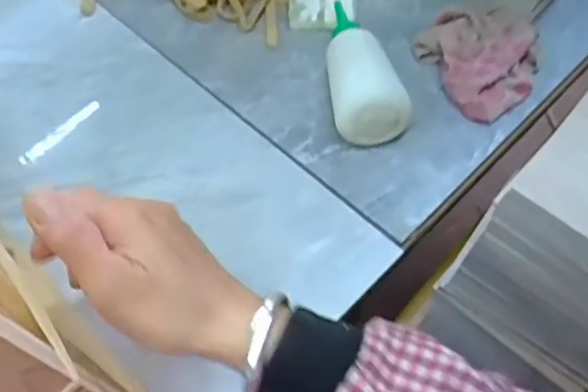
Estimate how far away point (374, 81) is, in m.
0.536
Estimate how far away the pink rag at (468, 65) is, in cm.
58.5
